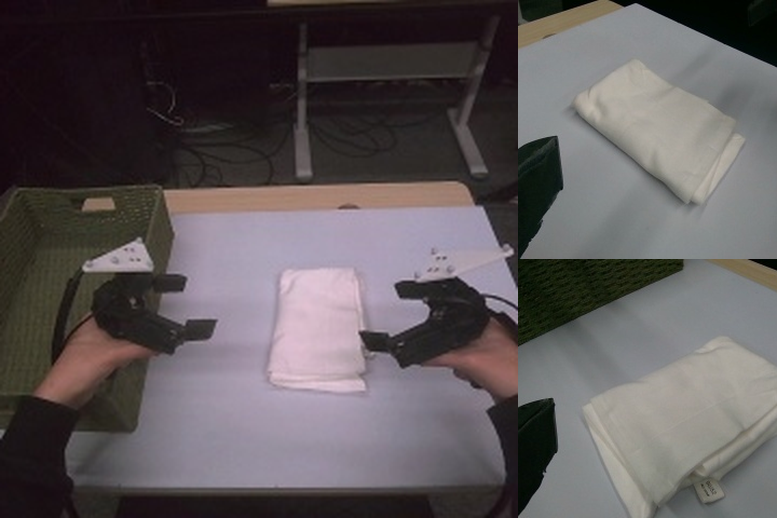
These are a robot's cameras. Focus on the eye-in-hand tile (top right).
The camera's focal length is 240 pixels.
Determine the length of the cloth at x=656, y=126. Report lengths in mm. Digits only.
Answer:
186
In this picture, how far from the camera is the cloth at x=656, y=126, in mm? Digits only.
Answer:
295
